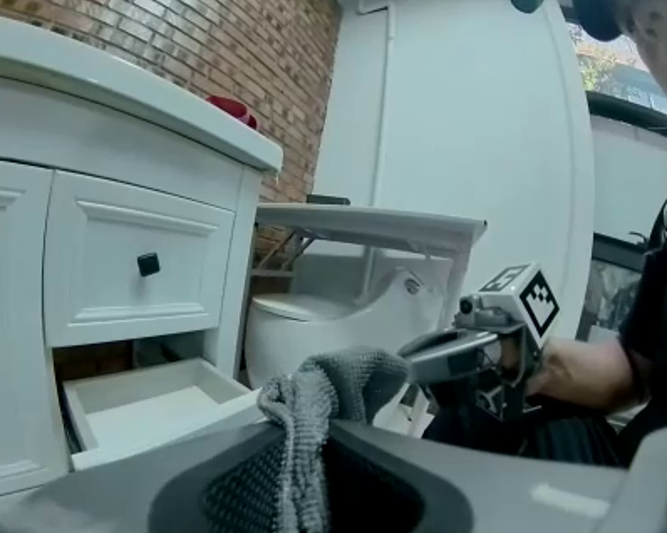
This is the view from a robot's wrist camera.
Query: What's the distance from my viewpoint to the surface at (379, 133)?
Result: approx. 137.7 cm
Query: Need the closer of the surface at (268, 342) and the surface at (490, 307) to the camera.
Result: the surface at (490, 307)
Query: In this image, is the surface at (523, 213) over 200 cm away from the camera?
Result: no
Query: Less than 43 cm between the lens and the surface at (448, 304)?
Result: no
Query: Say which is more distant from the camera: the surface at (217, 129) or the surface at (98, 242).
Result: the surface at (217, 129)
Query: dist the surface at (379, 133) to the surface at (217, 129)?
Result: approx. 124.5 cm
